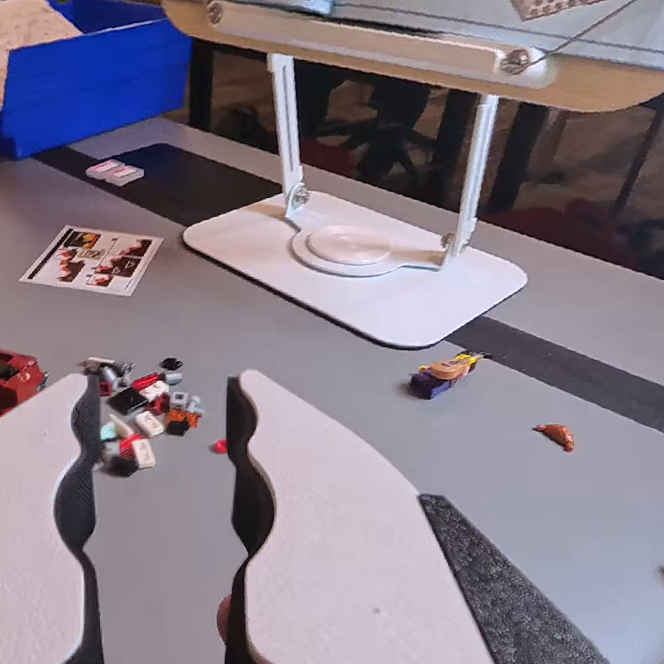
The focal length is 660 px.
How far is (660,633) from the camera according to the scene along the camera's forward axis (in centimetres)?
28.8

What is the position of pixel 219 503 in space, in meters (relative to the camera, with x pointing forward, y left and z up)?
(0.300, 0.053, -0.082)

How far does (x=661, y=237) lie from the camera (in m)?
2.610

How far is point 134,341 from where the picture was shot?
404 mm

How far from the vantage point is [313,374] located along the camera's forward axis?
1.322 ft

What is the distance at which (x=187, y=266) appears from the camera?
496mm

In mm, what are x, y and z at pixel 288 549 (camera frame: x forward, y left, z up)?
(83, 6, -28)

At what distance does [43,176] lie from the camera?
61.2 cm

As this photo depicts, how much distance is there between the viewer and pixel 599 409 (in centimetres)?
41.6

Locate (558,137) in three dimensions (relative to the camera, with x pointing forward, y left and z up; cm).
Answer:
(347.9, -94.5, 83.1)

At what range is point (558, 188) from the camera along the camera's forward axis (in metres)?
3.066

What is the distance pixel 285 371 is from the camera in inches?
15.80
